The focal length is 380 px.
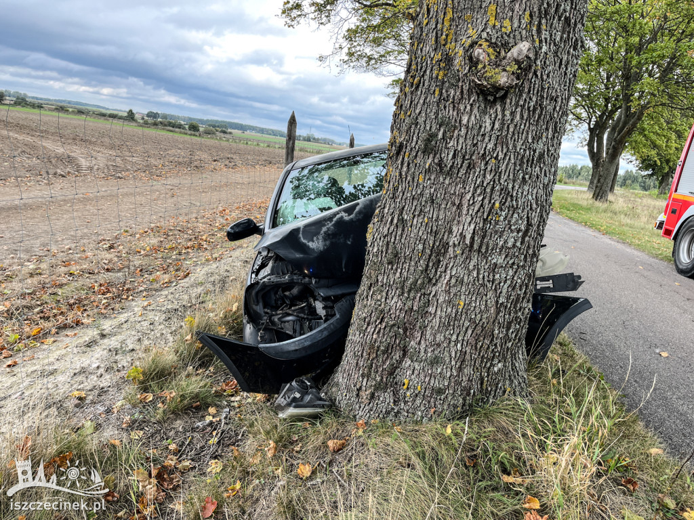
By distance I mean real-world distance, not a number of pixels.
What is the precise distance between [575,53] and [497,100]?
54 centimetres

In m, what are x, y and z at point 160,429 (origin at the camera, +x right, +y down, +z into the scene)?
(-1.27, 1.15, 2.62)

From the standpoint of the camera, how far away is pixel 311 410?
8.07 feet

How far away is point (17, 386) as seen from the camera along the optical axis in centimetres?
305

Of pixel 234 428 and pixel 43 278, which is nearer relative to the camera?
pixel 234 428

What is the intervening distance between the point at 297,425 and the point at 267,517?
56 cm

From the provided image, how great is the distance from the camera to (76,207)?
9859 millimetres

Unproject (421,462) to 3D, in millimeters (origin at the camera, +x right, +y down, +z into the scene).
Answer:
(386, 1052, 2002)

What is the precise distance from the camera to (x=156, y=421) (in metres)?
2.68

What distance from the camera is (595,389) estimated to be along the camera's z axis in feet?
9.05

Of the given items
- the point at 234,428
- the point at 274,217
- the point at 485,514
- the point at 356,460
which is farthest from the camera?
the point at 274,217

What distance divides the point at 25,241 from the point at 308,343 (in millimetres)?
6792

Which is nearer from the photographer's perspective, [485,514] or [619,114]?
[485,514]

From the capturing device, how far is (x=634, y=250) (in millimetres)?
8805

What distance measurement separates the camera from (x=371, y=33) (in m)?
12.2

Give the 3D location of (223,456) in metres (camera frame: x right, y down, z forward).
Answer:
(-0.77, 1.23, 2.42)

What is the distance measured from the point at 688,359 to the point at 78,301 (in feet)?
21.5

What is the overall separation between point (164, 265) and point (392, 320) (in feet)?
16.5

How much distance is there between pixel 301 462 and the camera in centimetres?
220

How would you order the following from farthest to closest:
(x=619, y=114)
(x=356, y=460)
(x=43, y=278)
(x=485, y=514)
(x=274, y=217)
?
(x=619, y=114) > (x=43, y=278) > (x=274, y=217) > (x=356, y=460) > (x=485, y=514)

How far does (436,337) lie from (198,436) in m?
1.73

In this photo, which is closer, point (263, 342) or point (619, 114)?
point (263, 342)

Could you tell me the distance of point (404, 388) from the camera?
2293mm
